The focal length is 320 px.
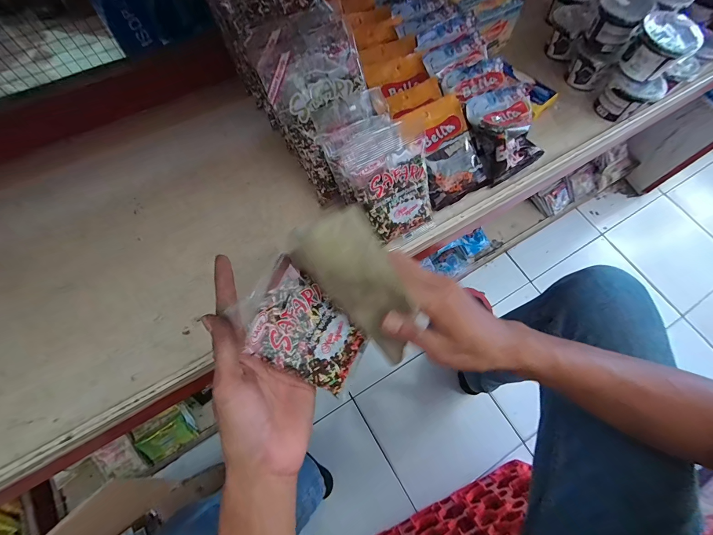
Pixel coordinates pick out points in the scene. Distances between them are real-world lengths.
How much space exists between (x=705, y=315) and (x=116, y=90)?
1.70 m

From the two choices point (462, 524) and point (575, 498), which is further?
point (462, 524)

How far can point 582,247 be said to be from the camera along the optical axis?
94.2 centimetres

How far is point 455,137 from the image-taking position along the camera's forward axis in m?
0.39

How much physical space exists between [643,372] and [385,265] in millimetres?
262

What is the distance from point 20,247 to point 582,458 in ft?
2.29

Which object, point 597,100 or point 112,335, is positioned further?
point 597,100

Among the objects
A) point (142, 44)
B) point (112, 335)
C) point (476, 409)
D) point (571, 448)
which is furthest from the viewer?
point (476, 409)

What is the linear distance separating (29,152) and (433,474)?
1034 mm

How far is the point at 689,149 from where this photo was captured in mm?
906

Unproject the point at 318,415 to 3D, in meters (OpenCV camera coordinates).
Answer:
(-0.135, 0.527, 1.127)

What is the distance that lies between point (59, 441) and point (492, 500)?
697mm

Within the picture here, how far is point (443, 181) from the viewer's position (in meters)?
0.39

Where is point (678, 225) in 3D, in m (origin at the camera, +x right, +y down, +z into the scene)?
(1.053, -0.136, 1.032)

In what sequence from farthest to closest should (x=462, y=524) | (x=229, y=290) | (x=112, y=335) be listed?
(x=462, y=524) > (x=112, y=335) > (x=229, y=290)

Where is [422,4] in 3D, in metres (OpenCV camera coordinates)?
(0.092, -0.370, 0.445)

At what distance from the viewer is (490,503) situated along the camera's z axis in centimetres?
61.4

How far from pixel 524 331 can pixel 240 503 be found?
0.27m

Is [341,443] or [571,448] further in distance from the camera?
[341,443]

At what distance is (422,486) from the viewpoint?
81.0cm

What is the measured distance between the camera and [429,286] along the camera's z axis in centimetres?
27.1

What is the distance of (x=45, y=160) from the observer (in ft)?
1.47

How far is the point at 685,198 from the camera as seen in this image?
3.829ft
